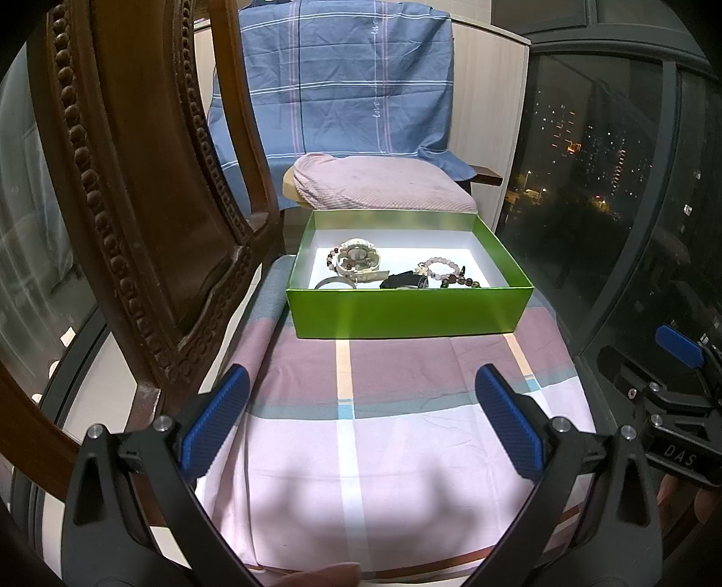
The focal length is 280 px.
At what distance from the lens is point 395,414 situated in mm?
239

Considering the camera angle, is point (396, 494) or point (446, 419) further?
point (446, 419)

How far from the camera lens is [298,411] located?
0.782 feet

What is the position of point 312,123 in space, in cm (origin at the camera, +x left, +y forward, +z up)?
(17.8, 89.0, 60.3)

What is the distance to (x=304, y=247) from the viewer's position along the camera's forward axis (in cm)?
35.9

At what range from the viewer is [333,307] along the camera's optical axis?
0.921 ft

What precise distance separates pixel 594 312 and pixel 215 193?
0.961 m

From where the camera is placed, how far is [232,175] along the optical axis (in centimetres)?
81.9

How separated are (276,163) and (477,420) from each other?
2.927 ft

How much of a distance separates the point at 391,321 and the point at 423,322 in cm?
3.7

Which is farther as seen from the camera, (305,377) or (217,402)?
(305,377)

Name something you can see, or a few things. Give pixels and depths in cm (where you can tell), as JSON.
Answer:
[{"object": "plaid cloth", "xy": [352, 434], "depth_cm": 22.3}, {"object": "green box", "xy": [408, 312], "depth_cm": 28.6}, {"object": "dark window", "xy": [600, 158]}]

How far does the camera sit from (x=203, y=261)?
21.5 cm

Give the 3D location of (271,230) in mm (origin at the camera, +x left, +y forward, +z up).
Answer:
(121, 358, 77)

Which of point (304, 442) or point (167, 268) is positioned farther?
point (304, 442)

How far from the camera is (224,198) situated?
0.246 metres

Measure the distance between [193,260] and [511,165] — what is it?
1317 mm

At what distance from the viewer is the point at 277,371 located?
0.896ft
